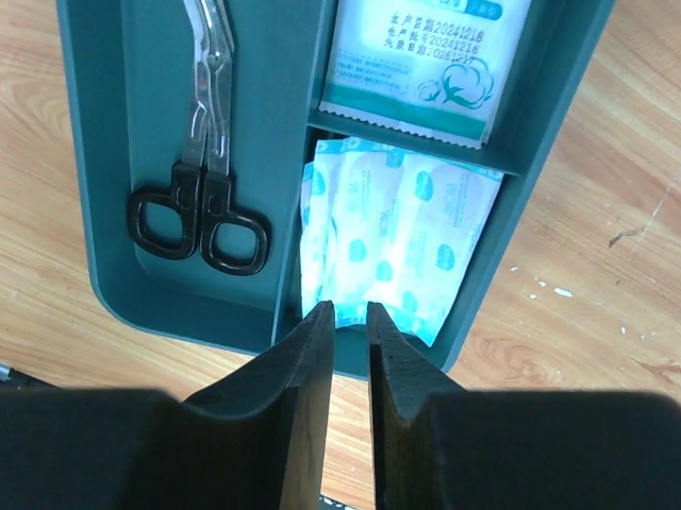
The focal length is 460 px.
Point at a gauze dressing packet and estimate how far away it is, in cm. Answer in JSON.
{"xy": [420, 58], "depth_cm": 14.9}
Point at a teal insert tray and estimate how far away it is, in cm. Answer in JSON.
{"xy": [192, 303], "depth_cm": 21.6}
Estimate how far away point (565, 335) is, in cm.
21.9
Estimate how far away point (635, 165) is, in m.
0.174
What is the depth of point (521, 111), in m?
0.161
